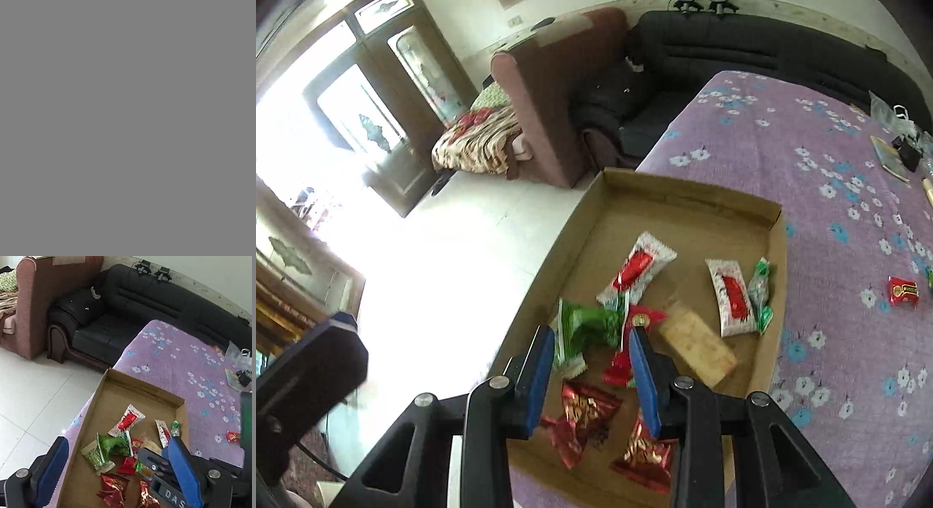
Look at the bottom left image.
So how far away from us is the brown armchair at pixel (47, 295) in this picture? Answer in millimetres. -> 1052 millimetres
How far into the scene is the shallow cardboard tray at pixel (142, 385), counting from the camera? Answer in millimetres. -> 384 millimetres
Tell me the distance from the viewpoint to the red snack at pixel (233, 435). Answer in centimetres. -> 39.9 centimetres
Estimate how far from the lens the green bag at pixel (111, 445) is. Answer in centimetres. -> 25.6 centimetres
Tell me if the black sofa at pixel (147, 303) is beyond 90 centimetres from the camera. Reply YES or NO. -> YES
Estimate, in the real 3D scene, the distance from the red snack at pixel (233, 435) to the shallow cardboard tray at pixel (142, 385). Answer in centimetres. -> 30.3 centimetres
